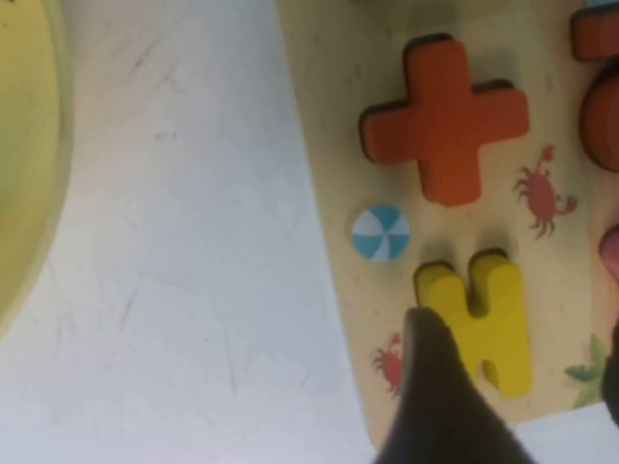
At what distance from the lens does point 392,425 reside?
14.8cm

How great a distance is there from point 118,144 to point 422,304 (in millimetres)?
77

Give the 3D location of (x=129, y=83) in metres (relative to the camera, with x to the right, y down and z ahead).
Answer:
(-0.038, -0.032, 0.126)

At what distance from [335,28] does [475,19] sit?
30 millimetres

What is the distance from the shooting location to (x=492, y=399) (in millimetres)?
149

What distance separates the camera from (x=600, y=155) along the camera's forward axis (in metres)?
0.14

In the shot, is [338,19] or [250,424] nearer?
[338,19]

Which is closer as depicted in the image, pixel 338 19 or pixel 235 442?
pixel 338 19

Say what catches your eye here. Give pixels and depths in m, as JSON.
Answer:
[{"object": "white table", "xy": [195, 242], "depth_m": 0.135}]

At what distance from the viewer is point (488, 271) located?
0.14 metres

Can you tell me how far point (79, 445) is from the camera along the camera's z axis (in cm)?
14.1

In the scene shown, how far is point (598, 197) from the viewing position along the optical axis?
14.1cm

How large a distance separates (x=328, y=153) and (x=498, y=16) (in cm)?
4.6

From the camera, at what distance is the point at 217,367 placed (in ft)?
0.47

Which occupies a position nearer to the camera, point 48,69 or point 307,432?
point 48,69

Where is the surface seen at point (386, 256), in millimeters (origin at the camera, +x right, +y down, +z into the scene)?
(18, 6, 137)

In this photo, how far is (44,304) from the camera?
0.13 meters
